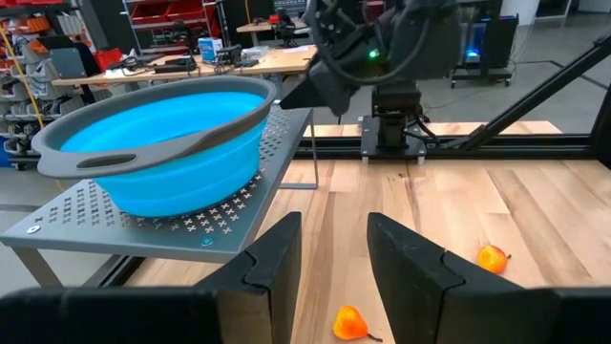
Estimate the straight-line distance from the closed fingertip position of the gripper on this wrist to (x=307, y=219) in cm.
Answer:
38.7

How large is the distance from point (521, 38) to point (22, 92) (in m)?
5.55

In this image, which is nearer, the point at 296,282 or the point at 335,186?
the point at 296,282

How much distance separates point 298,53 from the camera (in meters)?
2.12

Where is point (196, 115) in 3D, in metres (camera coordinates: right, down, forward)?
(-0.130, -0.070, 0.358)

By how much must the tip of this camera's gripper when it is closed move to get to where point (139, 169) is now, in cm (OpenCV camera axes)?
(-10.9, -2.2, 7.1)

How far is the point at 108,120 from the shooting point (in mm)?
314

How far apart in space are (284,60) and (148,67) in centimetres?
98.4

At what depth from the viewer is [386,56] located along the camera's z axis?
1.124 feet

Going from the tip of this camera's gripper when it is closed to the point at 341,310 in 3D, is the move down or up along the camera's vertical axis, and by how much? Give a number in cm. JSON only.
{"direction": "down", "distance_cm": 12.1}

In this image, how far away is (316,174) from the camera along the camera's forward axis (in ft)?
1.89

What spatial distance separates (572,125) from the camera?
7.729ft

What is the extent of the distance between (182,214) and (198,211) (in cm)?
1.2

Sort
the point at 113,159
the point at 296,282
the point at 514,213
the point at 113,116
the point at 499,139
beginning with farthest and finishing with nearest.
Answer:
the point at 499,139 > the point at 514,213 > the point at 113,116 > the point at 113,159 > the point at 296,282

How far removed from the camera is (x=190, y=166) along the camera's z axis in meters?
0.22

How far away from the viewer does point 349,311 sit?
314 millimetres

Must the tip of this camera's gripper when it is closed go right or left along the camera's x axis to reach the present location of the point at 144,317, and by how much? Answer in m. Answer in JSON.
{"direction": "left", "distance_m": 0.028}

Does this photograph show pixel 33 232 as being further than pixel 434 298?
Yes

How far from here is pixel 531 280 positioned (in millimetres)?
356

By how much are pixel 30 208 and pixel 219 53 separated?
177.8 centimetres

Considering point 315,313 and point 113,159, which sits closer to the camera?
point 113,159

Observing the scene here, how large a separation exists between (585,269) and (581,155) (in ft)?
0.99

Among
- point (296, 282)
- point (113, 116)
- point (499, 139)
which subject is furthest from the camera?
point (499, 139)

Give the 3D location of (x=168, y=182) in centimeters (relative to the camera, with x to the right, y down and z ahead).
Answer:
(-10.1, 0.6, 22.4)

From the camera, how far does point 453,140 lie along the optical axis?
610 millimetres

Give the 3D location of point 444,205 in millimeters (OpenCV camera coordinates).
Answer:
(215, 49, 487)

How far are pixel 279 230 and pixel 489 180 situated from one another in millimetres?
550
